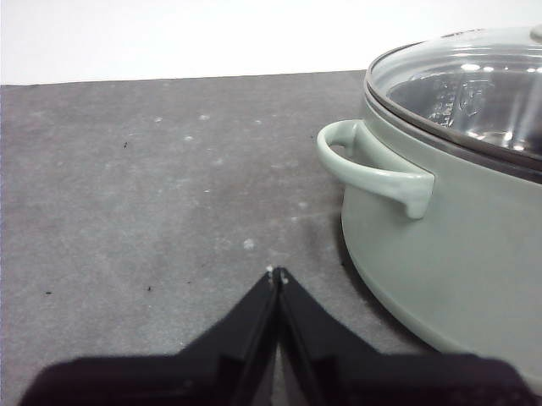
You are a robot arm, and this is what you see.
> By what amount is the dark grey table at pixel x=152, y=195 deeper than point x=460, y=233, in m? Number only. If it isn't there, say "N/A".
0.214
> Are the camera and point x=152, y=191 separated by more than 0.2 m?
Yes
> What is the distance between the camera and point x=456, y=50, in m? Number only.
0.300
